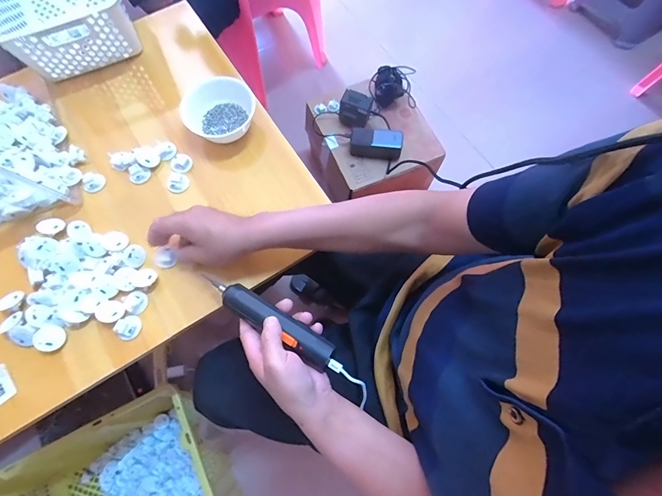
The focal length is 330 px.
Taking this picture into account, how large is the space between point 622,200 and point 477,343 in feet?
0.538

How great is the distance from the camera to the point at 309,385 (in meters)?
0.358

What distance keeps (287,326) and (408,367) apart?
15.9 cm

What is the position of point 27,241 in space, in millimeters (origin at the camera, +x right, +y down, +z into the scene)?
(-442, -9, 483)

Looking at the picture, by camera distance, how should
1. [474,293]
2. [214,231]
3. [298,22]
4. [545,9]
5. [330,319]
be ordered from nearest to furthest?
[474,293], [214,231], [330,319], [298,22], [545,9]

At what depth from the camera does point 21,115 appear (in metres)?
0.546

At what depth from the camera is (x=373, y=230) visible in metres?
0.410

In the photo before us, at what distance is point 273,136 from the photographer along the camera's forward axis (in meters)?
0.560

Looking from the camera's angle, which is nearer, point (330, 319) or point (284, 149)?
point (284, 149)

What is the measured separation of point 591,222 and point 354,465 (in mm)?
314

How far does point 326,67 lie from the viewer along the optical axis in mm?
1205

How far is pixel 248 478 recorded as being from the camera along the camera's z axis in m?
0.849

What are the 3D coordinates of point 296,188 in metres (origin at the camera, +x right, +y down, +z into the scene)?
(-0.056, -0.095, 0.529)

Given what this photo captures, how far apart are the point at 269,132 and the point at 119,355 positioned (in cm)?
40.4

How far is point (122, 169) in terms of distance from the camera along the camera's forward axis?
0.534 meters

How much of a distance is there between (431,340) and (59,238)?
21.33 inches

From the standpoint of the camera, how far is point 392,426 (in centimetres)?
46.0

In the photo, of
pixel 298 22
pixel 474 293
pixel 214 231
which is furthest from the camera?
pixel 298 22

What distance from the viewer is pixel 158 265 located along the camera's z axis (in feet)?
1.575

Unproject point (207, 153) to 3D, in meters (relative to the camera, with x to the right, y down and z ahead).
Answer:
(-0.204, -0.157, 0.550)

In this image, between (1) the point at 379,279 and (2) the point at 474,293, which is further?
(1) the point at 379,279

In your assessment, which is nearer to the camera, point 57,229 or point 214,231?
point 214,231
